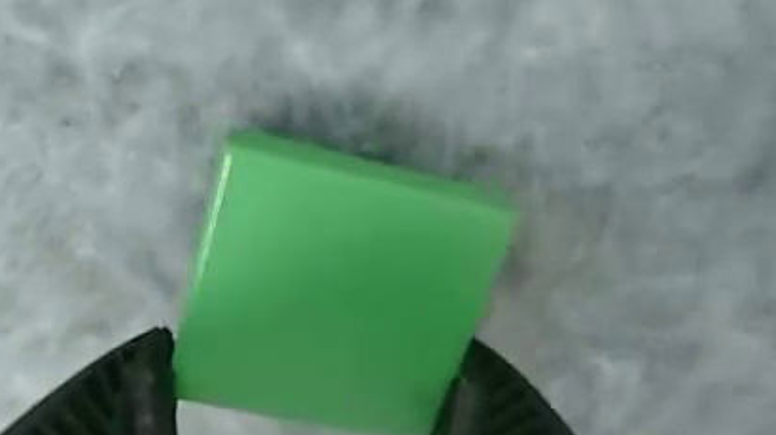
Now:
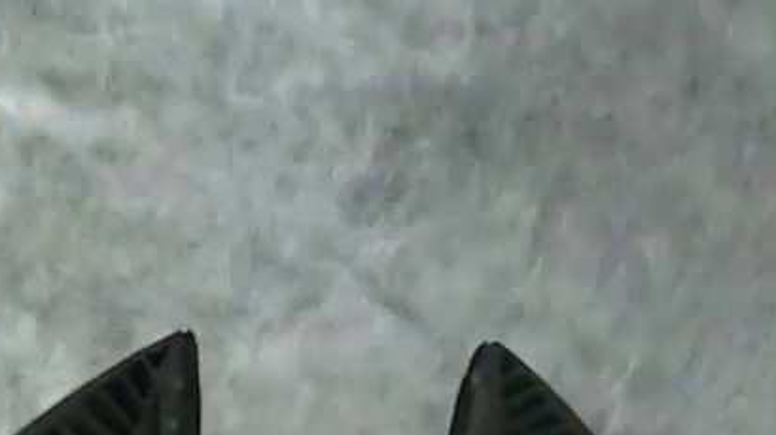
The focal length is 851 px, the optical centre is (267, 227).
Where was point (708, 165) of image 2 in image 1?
[736, 289]
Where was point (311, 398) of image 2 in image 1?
hidden
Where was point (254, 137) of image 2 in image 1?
[54, 81]
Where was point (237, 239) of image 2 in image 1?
[16, 217]
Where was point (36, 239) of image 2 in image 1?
out of view
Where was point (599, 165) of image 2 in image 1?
[569, 248]
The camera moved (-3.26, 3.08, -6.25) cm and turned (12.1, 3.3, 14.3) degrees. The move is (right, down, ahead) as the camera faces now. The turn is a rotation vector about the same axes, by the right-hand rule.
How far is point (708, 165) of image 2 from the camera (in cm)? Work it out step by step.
Same point in image 1: (736, 289)
Lens distortion: small
Corrected for the turn = (736, 289) rotated by (-12.1, -3.3, -14.3) degrees = (707, 355)
Disparity in y = 355 - 165 = 190 px
Pixels from centre = 355 - 227 = 128 px
Depth = (focal length * move down - pixels from centre * move ahead) / disparity = (851 * 3.08 - 128 * (-6.25)) / 190 = (2621.08 - (-800)) / 190 = 3421.08 / 190 = 18.0 cm
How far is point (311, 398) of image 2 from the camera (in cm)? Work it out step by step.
Same point in image 1: hidden, so can't triangulate
Depth ~ 19.1 cm
